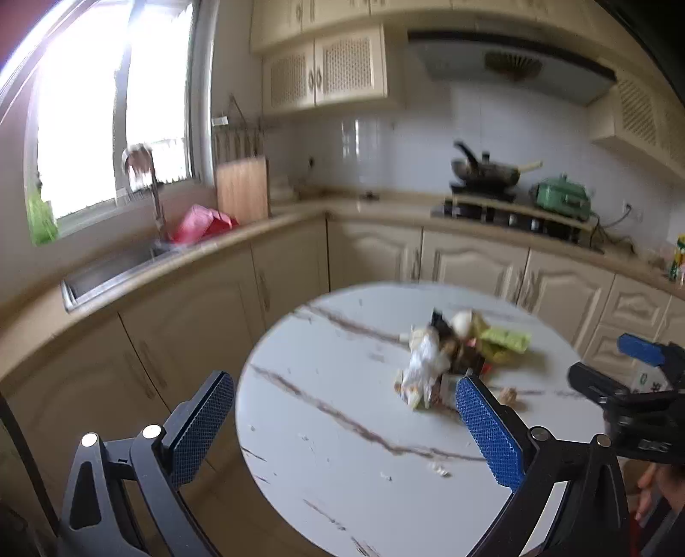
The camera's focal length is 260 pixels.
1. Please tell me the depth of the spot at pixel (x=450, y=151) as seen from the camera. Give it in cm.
122.4 centimetres
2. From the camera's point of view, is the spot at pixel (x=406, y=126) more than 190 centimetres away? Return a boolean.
False
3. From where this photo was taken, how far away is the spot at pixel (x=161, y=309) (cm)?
56.4 centimetres
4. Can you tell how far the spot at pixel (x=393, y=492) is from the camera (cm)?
20.8 centimetres
